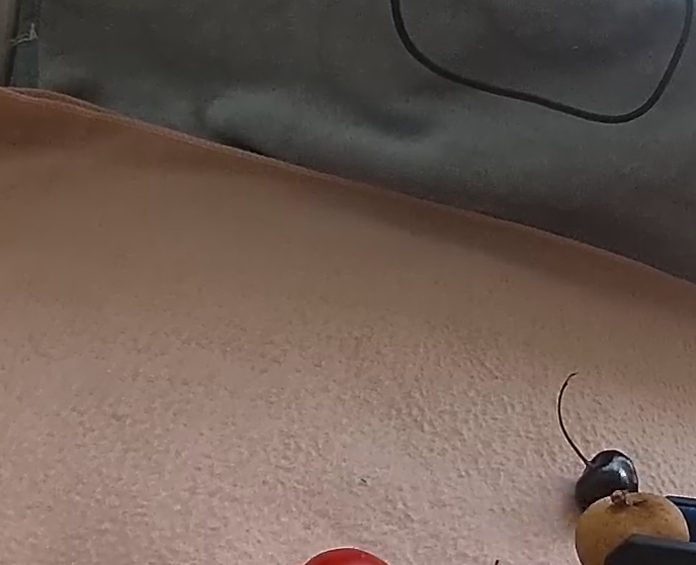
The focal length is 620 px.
Input: The peach blanket at x=56, y=425 — depth, in cm?
Output: 17.2 cm
Input: For this image, determine the depth of the spot at pixel x=536, y=79. Measure in cm.
Output: 30.3 cm
Input: What's the camera's distance to the spot at pixel x=282, y=481, in cm?
Output: 18.0 cm
Input: what is distance of the spot at pixel x=236, y=459 to the camera
Measure in cm.
Output: 18.1 cm
